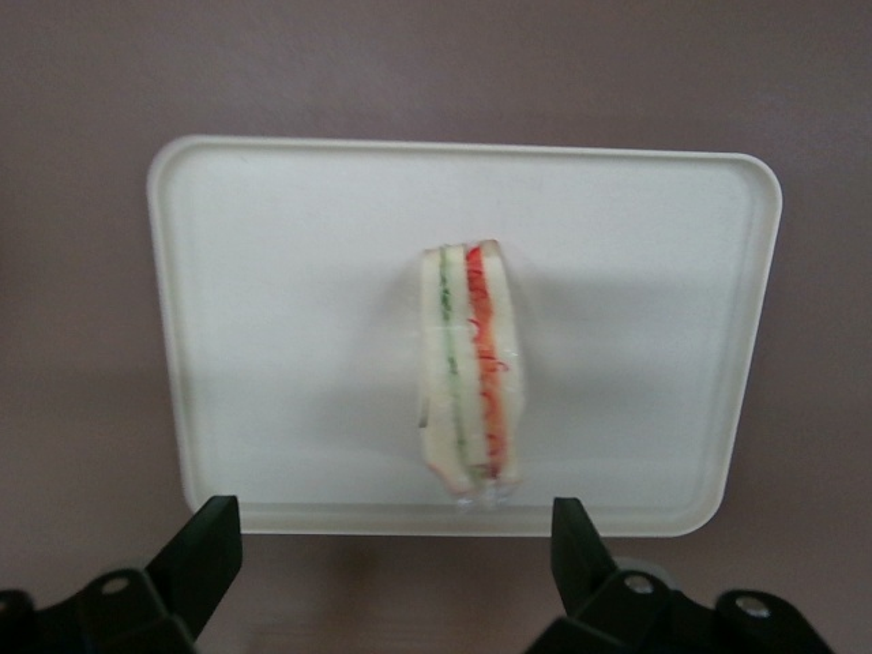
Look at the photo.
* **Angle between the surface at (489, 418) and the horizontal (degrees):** 33
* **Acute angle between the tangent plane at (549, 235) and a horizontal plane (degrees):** 0
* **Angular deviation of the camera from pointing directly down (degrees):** 16
